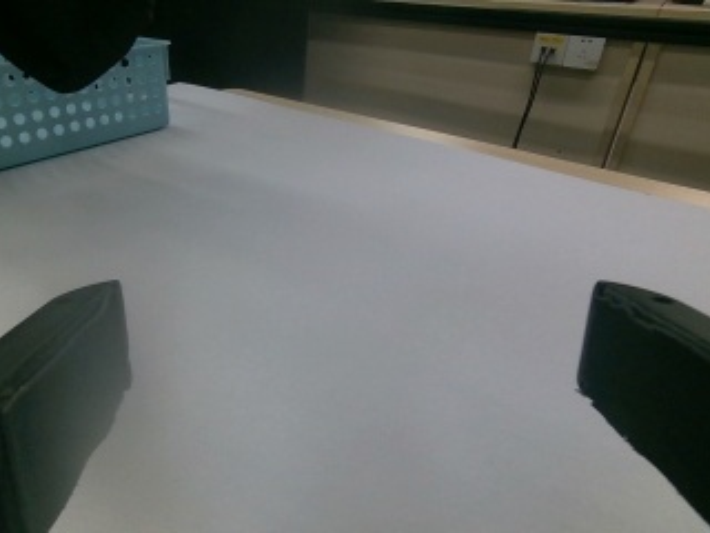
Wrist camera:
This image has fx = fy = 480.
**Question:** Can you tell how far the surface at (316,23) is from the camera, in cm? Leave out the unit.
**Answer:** 165.8

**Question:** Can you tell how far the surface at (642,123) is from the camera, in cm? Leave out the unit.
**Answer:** 134.6

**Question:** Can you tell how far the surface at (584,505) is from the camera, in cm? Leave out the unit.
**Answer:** 17.0

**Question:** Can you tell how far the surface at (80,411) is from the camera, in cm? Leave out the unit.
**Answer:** 6.9

